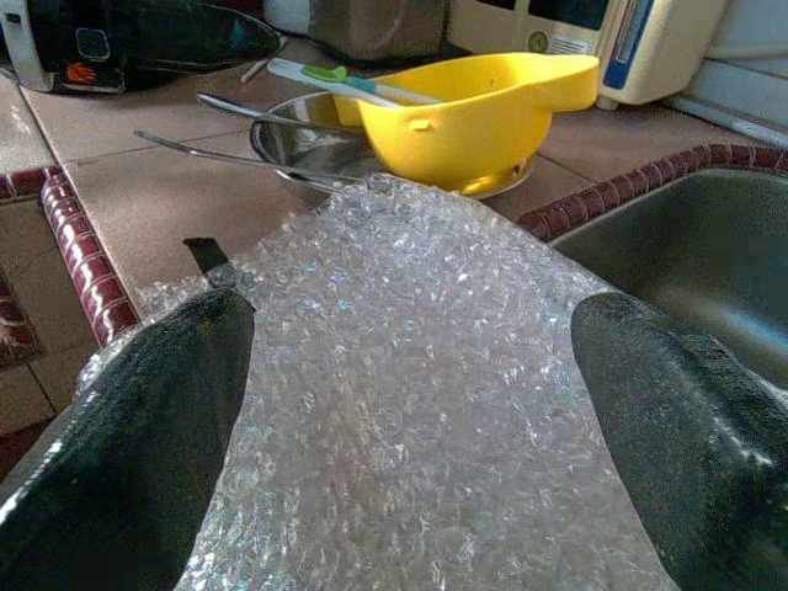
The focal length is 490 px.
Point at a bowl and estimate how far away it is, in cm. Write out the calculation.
Position in the image: (463, 140)
Edge pixels: (372, 144), (596, 92)
Span in the image = √((596 − 372)² + (144 − 92)²) = 230 px
True span ≈ 11.6 cm
Distance = focal length × true span / span in the image = 490 × 11.6 / 230 = 24.7 cm
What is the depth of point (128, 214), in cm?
26.6
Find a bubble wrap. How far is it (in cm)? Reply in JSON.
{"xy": [416, 446], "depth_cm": 13.1}
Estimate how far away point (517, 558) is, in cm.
10.9
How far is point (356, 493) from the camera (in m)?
0.123
